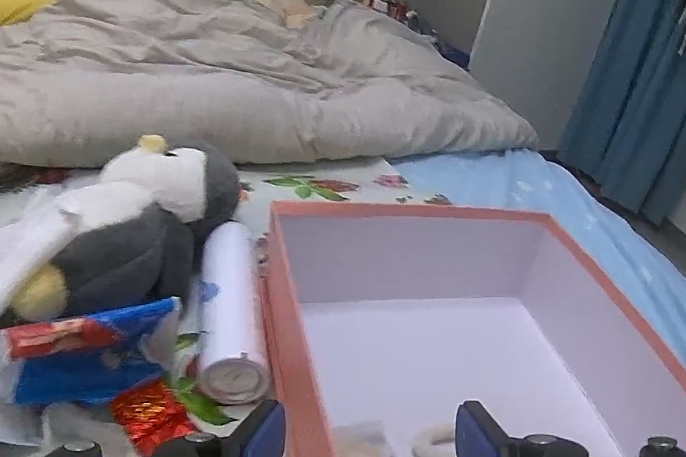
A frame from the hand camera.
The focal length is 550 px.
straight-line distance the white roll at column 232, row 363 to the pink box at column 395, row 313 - 20.9 centimetres
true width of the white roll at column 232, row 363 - 4.9 centimetres
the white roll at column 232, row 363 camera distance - 41.7 centimetres
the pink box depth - 57.5 centimetres
